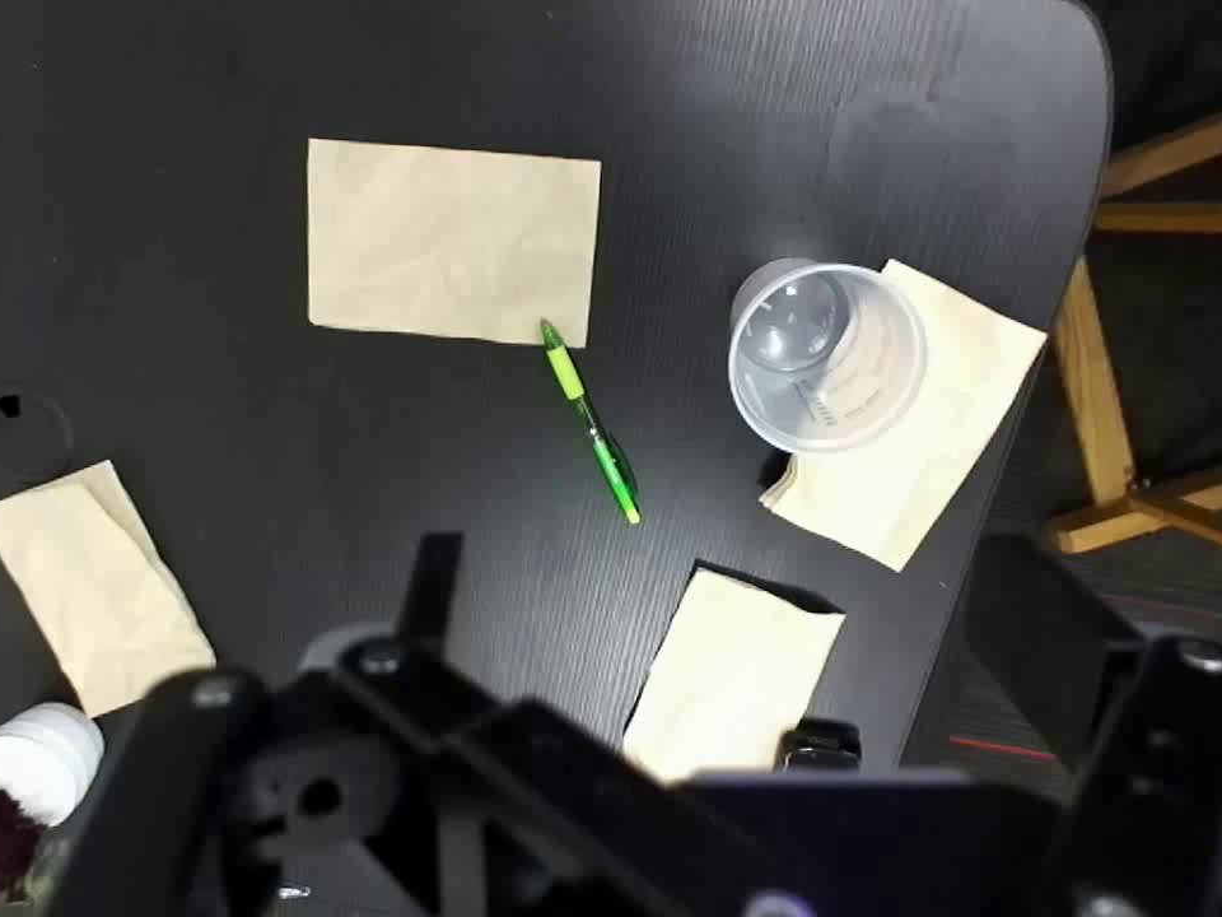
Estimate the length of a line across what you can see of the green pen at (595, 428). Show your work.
Real span ≈ 13.9 cm
Opposite edges: (543, 320), (639, 518)
Span in pixels = √((639 - 543)² + (518 - 320)²) = 220 px
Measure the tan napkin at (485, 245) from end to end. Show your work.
Real span ≈ 16.7 cm
Opposite edges: (308, 232), (592, 254)
Span in pixels = √((592 - 308)² + (254 - 232)²) = 285 px
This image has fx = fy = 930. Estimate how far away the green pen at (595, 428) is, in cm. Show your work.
Depth = focal length × real span / span in pixels = 930 × 13.9 / 220 = 58.8 cm
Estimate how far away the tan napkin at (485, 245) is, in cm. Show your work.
Depth = focal length × real span / span in pixels = 930 × 16.7 / 285 = 54.5 cm
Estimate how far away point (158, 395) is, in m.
0.59
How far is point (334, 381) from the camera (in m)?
0.58
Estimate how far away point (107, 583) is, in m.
0.63
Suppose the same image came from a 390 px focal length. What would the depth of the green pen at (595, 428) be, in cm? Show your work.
Depth = focal length × real span / span in pixels = 390 × 13.9 / 220 = 24.6 cm
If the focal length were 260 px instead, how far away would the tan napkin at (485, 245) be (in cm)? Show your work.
Depth = focal length × real span / span in pixels = 260 × 16.7 / 285 = 15.2 cm
